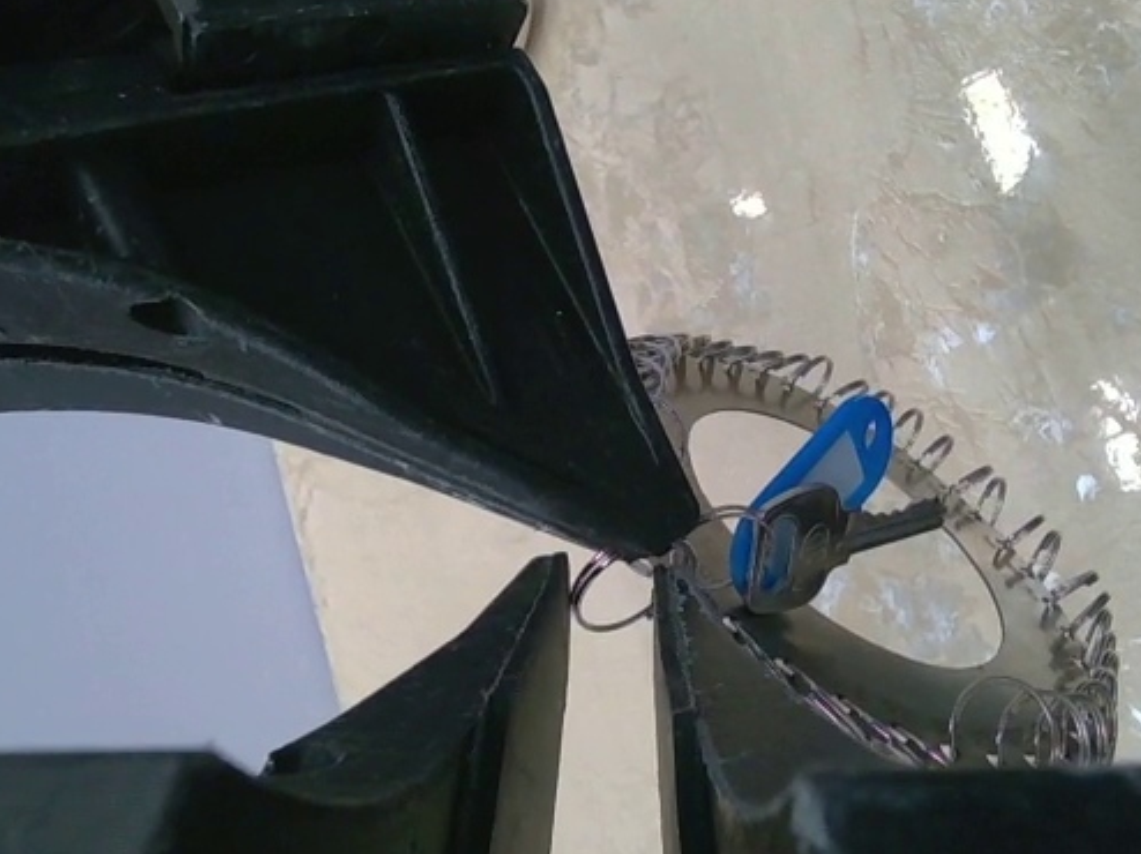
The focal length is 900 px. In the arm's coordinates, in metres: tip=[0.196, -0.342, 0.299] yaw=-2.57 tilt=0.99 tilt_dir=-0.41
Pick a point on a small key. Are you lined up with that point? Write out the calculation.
Small key: pixel (816, 536)
Spot straight below the gripper: (1082, 452)
Gap right in the image ≈ 0.021 m, after correcting for the viewing angle (in raw pixels, the point is left of the landing spot)
Gap up in the image ≈ 0.005 m, after correcting for the viewing angle (in raw pixels, the point is below the landing spot)
Image right, in the arm's axes = (cos(yaw), sin(yaw)) = (cos(-2.57), sin(-2.57)) = (-0.841, -0.541)
Image up, in the arm's axes = (-sin(yaw), cos(yaw)) = (0.541, -0.841)
Move = gap right × image right + gap up × image up = 0.021 × (-0.841, -0.541) + 0.005 × (0.541, -0.841) = (-0.015, -0.016) m
Target = tip + move = (0.196, -0.342) + (-0.015, -0.016) = (0.181, -0.358) m
Length of the move = √((-0.015)² + (-0.016)²) = 0.022 m
Lined up (within 0.02 m)? 0.022 ≥ 0.02, so no
